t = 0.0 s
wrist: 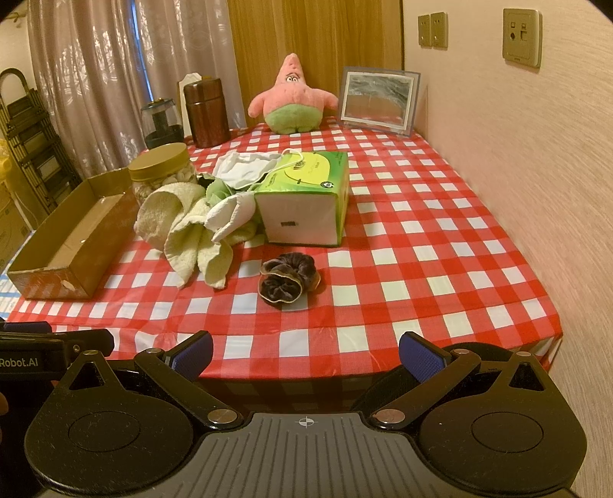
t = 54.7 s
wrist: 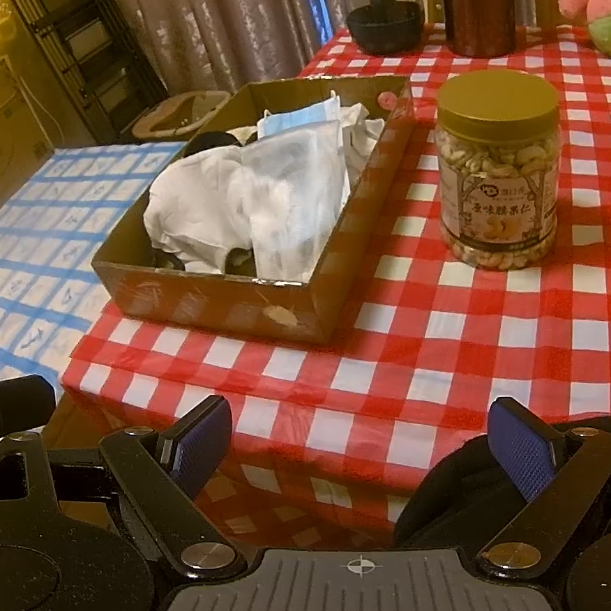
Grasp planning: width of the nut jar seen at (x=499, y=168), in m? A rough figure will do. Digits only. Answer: 0.09
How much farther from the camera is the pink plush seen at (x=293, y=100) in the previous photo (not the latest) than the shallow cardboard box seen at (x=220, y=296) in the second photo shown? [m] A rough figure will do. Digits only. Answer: 0.26
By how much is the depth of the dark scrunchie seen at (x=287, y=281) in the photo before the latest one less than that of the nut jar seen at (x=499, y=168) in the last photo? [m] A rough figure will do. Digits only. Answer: 0.06
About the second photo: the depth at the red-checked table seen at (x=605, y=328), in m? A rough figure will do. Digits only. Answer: 0.34
